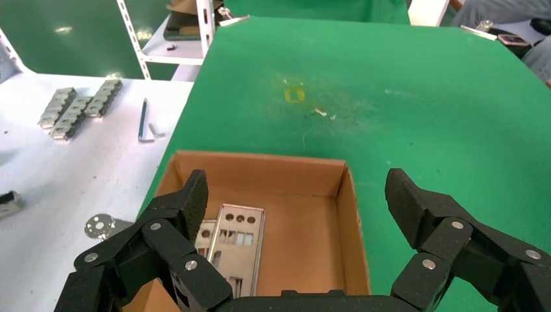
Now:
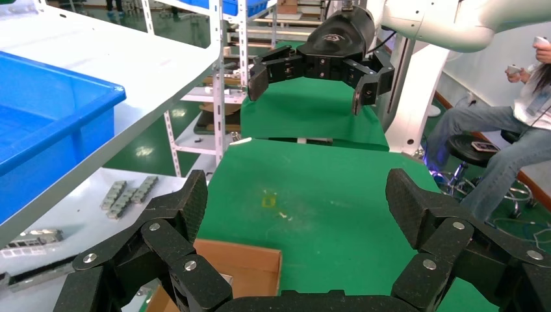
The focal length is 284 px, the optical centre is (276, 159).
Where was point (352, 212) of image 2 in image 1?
[420, 103]
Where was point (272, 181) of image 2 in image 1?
[293, 68]
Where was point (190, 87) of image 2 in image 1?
out of view
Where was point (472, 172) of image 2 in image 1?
hidden
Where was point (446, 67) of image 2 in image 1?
out of view
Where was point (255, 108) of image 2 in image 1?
out of view
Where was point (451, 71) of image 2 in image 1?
out of view
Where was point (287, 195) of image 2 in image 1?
[320, 85]
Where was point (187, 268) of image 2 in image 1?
on the gripper
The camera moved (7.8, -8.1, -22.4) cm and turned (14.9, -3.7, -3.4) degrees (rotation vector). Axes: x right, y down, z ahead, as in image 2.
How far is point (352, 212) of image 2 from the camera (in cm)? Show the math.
Match in image 1: (420, 103)
Lens distortion: small
With the camera's turn undone = (420, 103) rotated by (-14.9, 3.7, 3.4) degrees = (443, 186)
Disparity in x = 443 - 352 = 91 px
Pixels from centre = 443 - 276 = 167 px
Depth = (focal length × move right - pixels from centre × move ahead) / disparity = (284 × 7.8 - 167 × (-22.4)) / 91 = (2215.2 - (-3740.8)) / 91 = 5956 / 91 = 65.5 cm
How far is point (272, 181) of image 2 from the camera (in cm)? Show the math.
Match in image 1: (293, 68)
Lens distortion: small
With the camera's turn undone = (293, 68) rotated by (-14.9, 3.7, 3.4) degrees = (313, 146)
Disparity in x = 313 - 272 = 41 px
Pixels from centre = 313 - 276 = 37 px
Depth = (focal length × move right - pixels from centre × move ahead) / disparity = (284 × 7.8 - 37 × (-22.4)) / 41 = (2215.2 - (-828.8)) / 41 = 3044 / 41 = 74.2 cm
